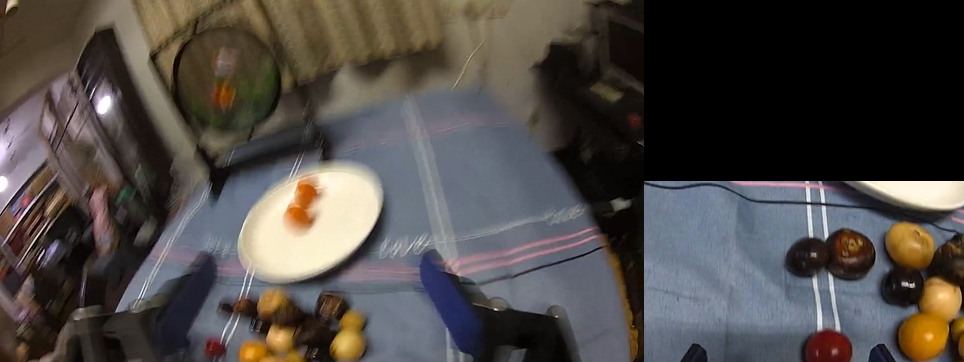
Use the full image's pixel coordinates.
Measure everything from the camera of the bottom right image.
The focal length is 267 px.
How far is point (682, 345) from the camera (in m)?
0.164
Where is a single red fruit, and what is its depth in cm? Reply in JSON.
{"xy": [827, 352], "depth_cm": 15.9}
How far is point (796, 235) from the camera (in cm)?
21.9
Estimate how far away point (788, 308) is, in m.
0.187
